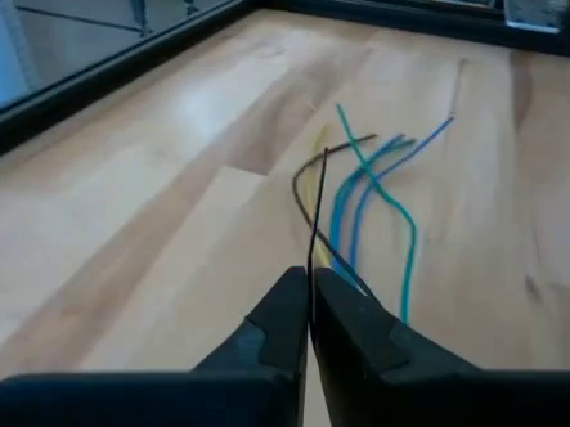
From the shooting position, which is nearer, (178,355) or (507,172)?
(178,355)

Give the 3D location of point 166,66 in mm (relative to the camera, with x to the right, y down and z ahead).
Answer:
(-103, -128, 356)

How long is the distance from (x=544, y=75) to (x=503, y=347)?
0.329 meters

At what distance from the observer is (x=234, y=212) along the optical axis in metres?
0.213

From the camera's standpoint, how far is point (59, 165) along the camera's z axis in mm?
244

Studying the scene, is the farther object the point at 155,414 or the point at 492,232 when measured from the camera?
the point at 492,232

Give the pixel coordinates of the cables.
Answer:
[380,189]

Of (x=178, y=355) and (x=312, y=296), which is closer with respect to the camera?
(x=312, y=296)

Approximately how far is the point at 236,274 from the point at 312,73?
0.230 m

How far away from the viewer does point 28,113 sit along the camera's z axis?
26.3cm

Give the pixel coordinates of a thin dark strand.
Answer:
[309,255]

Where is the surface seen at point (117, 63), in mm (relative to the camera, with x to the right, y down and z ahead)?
(-132, -118, 321)

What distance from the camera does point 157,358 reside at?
0.496ft

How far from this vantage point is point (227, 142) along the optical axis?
0.264 m

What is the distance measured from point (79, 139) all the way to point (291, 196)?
0.149 metres

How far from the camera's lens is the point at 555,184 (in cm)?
25.2

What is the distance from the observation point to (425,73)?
1.218 ft

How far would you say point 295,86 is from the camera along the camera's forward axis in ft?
1.090

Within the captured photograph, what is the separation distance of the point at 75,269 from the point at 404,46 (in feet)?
1.232
